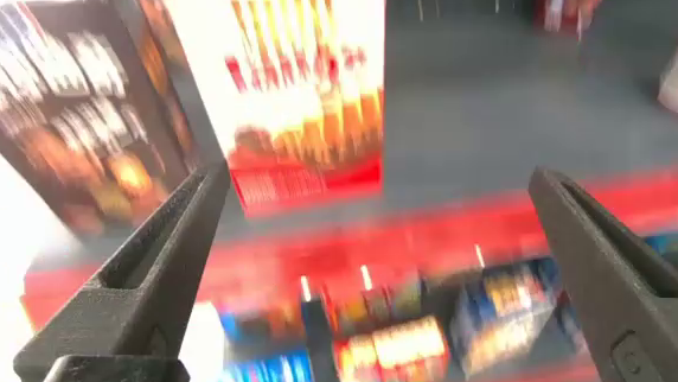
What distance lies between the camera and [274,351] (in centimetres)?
63.0

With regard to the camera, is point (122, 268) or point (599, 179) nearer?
point (122, 268)

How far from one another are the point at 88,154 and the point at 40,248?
3.73 inches

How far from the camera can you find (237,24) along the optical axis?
185 mm

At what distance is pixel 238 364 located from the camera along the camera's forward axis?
24.40 inches

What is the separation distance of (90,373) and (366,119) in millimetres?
195

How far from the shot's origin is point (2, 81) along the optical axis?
0.20 metres

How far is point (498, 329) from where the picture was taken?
0.51 meters

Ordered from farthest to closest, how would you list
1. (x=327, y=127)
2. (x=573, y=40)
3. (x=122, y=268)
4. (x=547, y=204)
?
1. (x=573, y=40)
2. (x=327, y=127)
3. (x=547, y=204)
4. (x=122, y=268)

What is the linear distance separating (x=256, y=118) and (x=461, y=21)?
0.36 metres

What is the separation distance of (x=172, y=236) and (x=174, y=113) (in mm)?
174

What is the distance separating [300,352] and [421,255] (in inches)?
17.17

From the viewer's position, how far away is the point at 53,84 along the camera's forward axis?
199 mm

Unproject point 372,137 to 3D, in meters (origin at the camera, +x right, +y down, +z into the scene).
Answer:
(0.022, -0.034, 0.243)

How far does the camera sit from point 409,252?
0.27 metres

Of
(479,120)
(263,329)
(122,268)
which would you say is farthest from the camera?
(263,329)

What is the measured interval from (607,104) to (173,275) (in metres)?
0.39

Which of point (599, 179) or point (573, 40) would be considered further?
point (573, 40)

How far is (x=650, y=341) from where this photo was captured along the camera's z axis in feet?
0.24

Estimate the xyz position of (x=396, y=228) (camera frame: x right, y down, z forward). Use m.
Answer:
(0.039, 0.025, 0.260)

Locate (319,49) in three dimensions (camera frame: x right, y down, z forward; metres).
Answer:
(-0.010, -0.072, 0.199)

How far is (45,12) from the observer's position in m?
0.18
